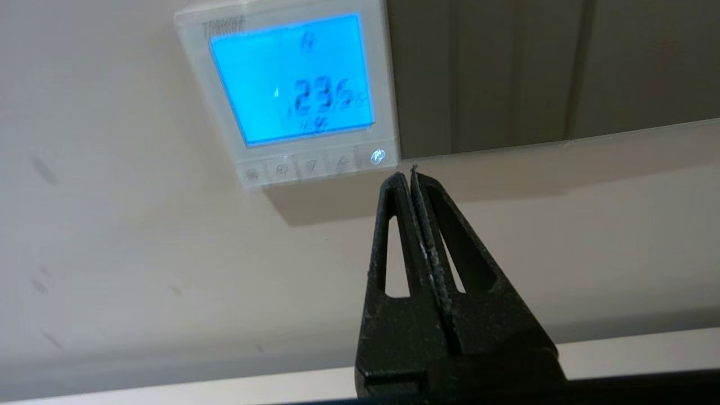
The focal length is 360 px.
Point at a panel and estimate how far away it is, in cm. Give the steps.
Position in the image: (290, 85)
Endpoints: (204, 97), (391, 79)
Size in the image = √((391 - 204)² + (97 - 79)²) = 188 px
Physical size ≈ 8.4 cm
Depth = focal length × physical size / size in the image = 360 × 8.4 / 188 = 16.1 cm
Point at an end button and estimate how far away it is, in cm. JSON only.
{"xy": [378, 156], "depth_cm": 18.2}
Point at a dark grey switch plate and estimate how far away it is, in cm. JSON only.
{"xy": [507, 72], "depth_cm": 16.5}
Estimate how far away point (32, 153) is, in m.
0.195
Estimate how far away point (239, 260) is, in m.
0.246
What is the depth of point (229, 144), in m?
0.177
